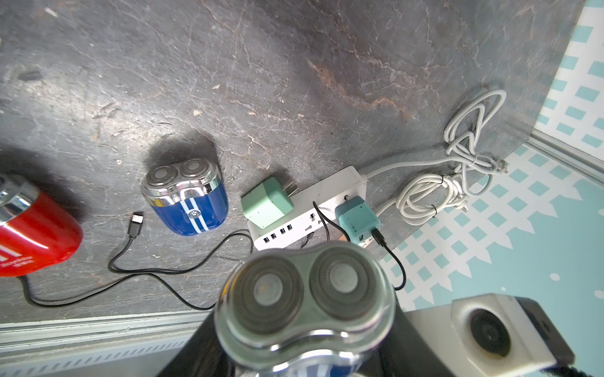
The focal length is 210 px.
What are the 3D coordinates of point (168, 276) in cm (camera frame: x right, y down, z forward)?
(-17.2, 11.1, 26.6)

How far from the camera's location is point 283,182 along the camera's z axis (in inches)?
9.83

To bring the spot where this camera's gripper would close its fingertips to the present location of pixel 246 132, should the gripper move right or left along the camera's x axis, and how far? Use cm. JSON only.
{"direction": "left", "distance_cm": 5.2}

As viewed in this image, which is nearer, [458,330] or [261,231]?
[458,330]

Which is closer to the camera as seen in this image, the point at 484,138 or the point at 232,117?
the point at 232,117

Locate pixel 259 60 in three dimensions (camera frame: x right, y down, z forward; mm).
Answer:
(-34, -85, 157)

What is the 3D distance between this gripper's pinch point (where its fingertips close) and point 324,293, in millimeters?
43

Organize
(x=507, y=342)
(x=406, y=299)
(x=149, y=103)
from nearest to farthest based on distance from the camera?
(x=507, y=342)
(x=149, y=103)
(x=406, y=299)

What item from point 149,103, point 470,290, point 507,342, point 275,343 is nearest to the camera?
point 275,343

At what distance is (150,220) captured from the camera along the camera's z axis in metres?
0.202

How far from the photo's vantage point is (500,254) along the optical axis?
554 millimetres

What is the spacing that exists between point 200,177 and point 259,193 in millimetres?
70

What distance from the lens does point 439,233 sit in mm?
647

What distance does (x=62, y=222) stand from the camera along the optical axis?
0.148 m

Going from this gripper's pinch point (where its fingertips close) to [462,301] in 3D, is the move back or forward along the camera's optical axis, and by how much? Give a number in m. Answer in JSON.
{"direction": "forward", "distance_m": 0.039}

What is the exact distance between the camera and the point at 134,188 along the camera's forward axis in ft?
0.577

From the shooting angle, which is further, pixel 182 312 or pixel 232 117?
pixel 182 312

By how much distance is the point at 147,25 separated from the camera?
12.0cm

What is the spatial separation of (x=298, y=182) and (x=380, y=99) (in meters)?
0.128

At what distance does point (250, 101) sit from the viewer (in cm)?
17.3

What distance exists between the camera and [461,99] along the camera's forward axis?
0.302m

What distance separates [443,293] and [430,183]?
0.373m

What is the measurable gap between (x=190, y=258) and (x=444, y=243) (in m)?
0.676

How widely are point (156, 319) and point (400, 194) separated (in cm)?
43.8

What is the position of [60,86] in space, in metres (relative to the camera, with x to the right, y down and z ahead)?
(-0.139, -0.052, 0.120)

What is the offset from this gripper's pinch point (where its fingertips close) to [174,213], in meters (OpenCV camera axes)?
(-0.104, -0.028, 0.073)

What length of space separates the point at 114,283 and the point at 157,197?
15.9 centimetres
